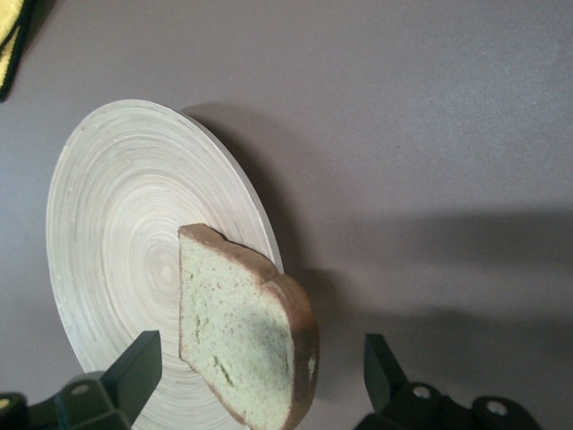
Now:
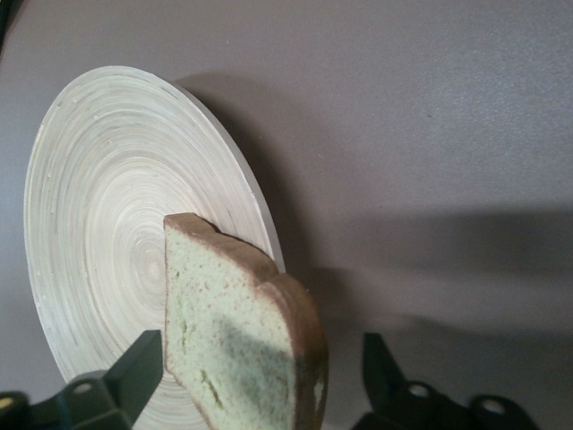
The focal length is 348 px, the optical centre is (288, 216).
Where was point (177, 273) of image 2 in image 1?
[191, 275]
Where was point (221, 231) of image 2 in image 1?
[229, 239]
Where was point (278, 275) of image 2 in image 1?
[279, 275]
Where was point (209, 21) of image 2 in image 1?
[215, 60]
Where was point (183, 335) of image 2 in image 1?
[197, 328]
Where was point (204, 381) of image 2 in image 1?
[216, 365]
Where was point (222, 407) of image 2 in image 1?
[233, 385]
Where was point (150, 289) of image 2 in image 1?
[164, 290]
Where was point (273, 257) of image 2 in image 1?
[274, 261]
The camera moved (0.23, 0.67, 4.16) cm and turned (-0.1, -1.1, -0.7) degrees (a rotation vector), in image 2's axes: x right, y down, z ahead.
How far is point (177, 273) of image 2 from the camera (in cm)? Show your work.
Same point in image 1: (191, 275)
Lens distortion: small
Without the rotation = (191, 275) rotated by (0.1, 1.1, 0.7) degrees = (197, 273)
Disparity in x = 197 - 177 = 20 px
Pixels from centre = 197 - 288 = -91 px
Depth = (focal length · move right - pixels from centre · move ahead) / disparity = (348 · 0.23 - (-91) · 4.16) / 20 = (80.04 - (-378.56)) / 20 = 458.6 / 20 = 22.9 cm
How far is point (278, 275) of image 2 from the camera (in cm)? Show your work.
Same point in image 1: (279, 275)
Lens distortion: small
Without the rotation = (279, 275) rotated by (0.1, 1.1, 0.7) degrees = (285, 274)
Disparity in x = 285 - 278 = 7 px, too small to triangulate
Depth by eye ≈ 16.6 cm
